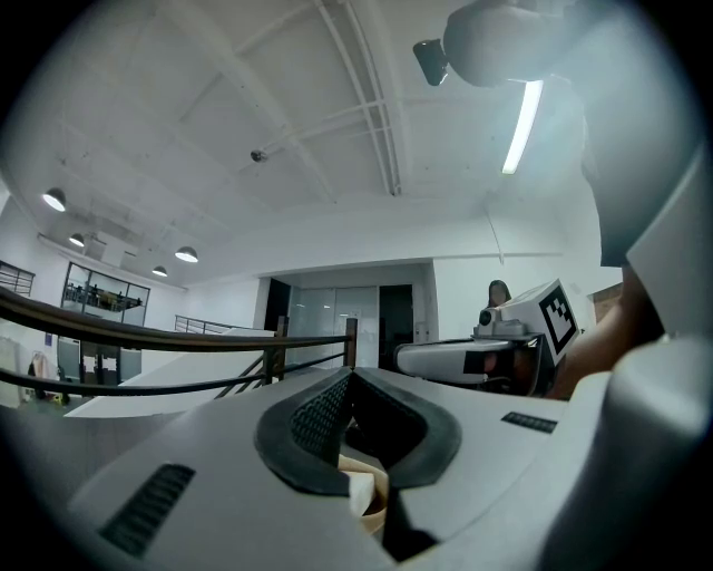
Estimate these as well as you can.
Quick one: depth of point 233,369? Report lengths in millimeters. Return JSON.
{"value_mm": 2028}

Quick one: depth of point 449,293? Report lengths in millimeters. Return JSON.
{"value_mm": 2188}

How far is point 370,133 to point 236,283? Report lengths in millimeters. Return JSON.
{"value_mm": 4447}

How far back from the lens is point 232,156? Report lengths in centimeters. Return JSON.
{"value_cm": 202.9}

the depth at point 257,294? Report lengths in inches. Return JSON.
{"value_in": 144.5}

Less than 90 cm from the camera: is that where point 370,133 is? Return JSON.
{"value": false}

